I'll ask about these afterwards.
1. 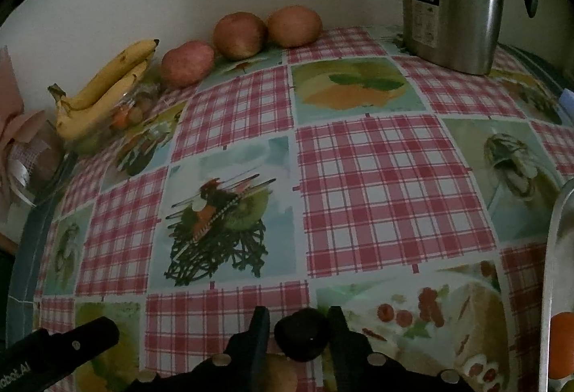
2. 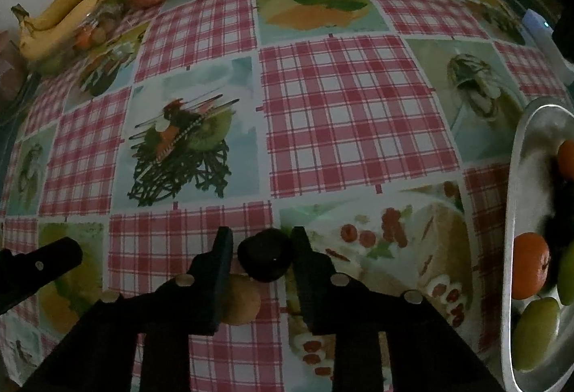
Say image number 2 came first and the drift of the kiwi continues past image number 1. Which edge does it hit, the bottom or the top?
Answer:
the bottom
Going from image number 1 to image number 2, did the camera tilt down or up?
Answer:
down
